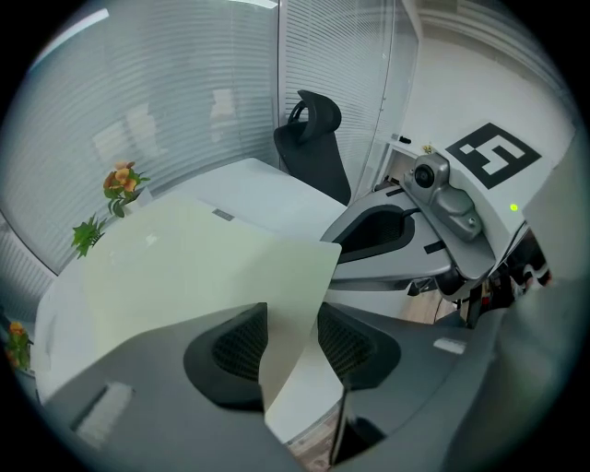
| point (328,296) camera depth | 7 inches |
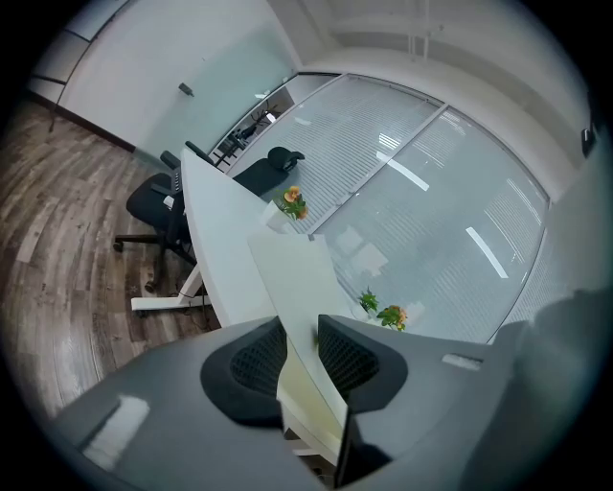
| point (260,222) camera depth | 16 inches |
